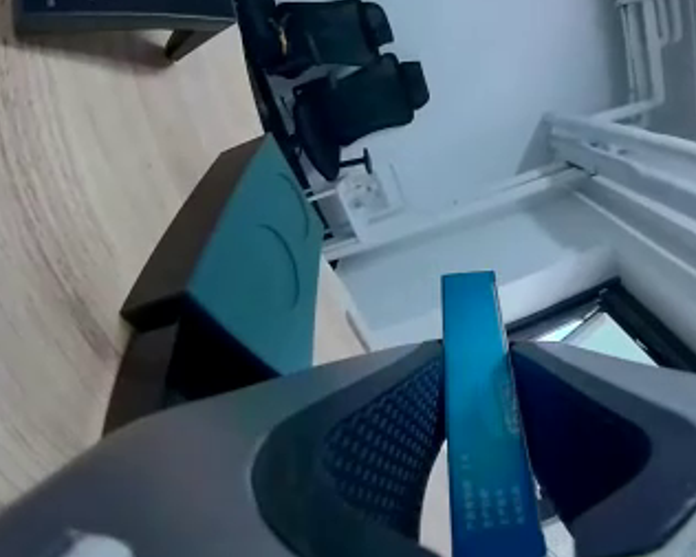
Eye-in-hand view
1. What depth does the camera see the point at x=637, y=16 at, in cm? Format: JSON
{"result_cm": 119.4}
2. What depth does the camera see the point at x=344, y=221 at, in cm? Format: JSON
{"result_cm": 262.4}
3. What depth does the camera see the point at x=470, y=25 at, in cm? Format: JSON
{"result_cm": 174.6}
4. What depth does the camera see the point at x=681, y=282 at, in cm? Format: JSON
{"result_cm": 96.9}
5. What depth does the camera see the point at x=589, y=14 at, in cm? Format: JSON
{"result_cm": 150.3}
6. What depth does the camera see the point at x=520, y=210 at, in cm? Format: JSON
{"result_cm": 211.7}
